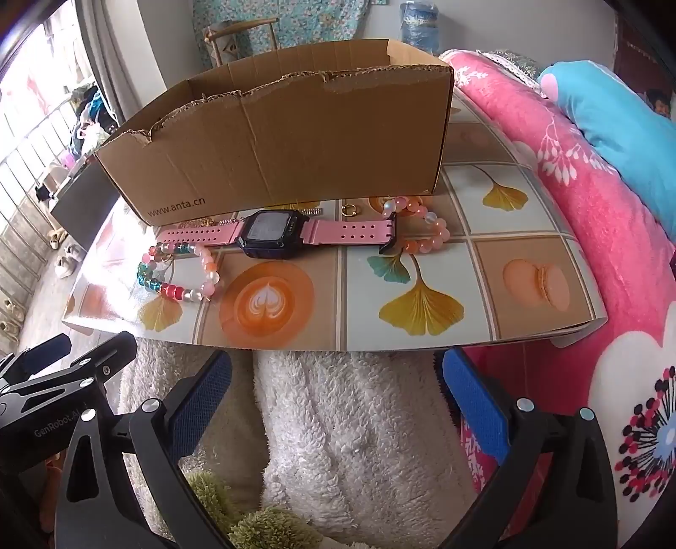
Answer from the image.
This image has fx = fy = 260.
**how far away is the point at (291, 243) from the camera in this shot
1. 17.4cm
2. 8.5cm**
1

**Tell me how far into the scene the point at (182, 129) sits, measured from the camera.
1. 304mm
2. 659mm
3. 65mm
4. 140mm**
4

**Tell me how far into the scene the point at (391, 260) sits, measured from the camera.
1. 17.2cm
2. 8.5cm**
1

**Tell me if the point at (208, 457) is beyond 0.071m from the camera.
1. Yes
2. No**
1

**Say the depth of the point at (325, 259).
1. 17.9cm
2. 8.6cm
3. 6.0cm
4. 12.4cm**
1

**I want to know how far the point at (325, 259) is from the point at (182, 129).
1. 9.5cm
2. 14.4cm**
2

